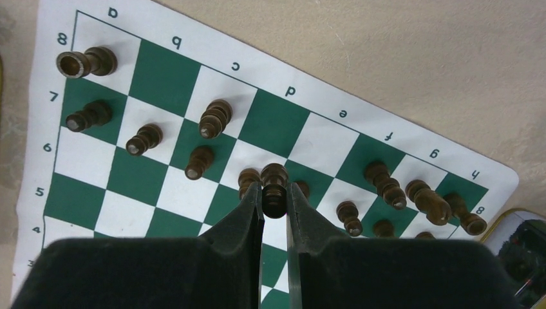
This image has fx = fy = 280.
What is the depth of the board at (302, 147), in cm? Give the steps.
Real span ≈ 30.0 cm
Endpoints: (27, 147), (463, 147)
Apparent span = 463 − 27 = 436 px
Depth = focal length × real span / apparent span = 280 × 30.0 / 436 = 19.3 cm
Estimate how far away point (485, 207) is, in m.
0.21
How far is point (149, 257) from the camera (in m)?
0.03
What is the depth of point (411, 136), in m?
0.19
